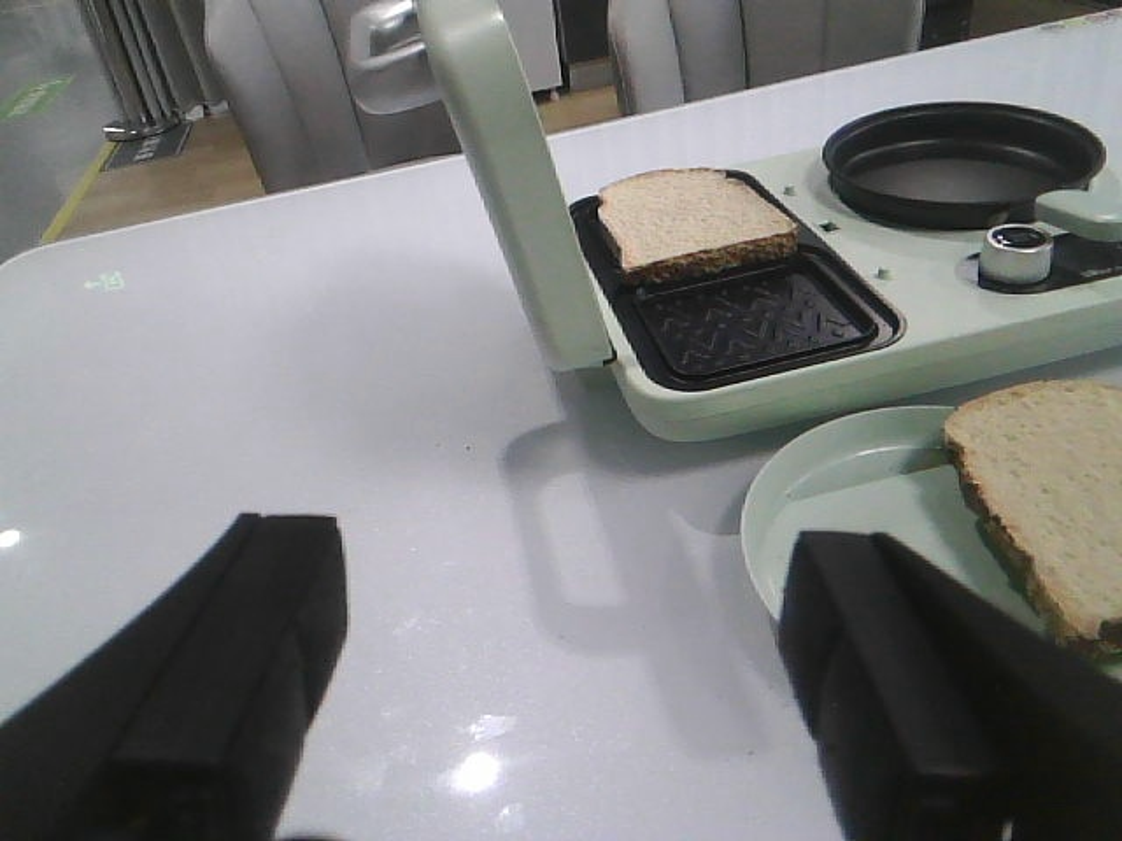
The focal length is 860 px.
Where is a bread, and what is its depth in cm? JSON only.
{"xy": [675, 223], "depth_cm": 54.0}
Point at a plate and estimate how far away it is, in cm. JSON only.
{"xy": [866, 472], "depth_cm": 43.4}
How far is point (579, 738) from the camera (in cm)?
34.7
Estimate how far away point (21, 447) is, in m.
0.568
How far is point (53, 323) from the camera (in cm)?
70.8
